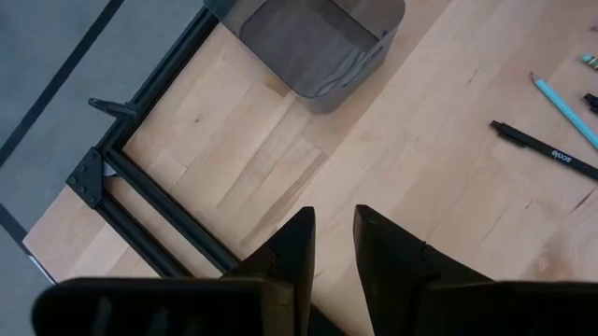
Drawing a vertical line through the black frame rail near (x=86, y=180), how many of the black pen near (x=509, y=133) and the black frame rail near (x=86, y=180) lie strictly to its left in the picture: none or one?
A. one B. none
Answer:
B.
If I poke the left side of the black frame rail near (x=86, y=180), as seen in the image, does it move closer to the black pen near (x=509, y=133)?
A. no B. yes
Answer:
B.
Which side edge, right or left, could the pencil near (x=551, y=94) reach with the shorter sideways trip?
A. left B. right
Answer:
B.
If I draw an arrow from the gripper to the pencil near (x=551, y=94), does it point right or left?
A. right B. left
Answer:
A.
